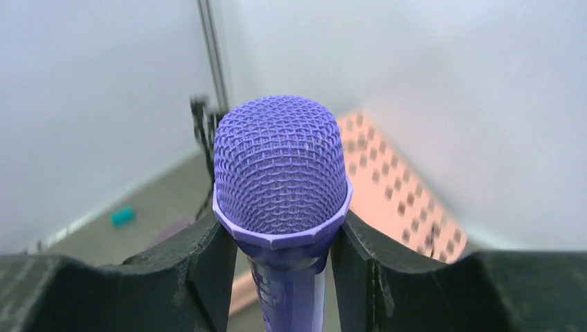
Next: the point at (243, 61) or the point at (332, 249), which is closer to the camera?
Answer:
point at (332, 249)
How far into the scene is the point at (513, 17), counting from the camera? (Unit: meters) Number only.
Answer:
0.460
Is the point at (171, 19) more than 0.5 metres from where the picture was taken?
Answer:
Yes.
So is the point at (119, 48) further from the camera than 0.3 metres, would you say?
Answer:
Yes.
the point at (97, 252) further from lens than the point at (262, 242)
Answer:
Yes.
